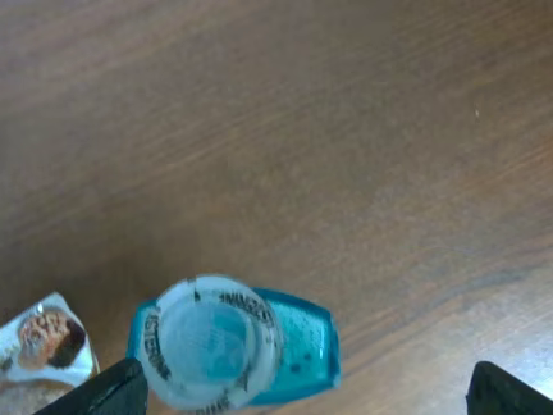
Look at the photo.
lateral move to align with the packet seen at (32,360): 153 millimetres to the left.
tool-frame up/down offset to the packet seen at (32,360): 90 millimetres down.
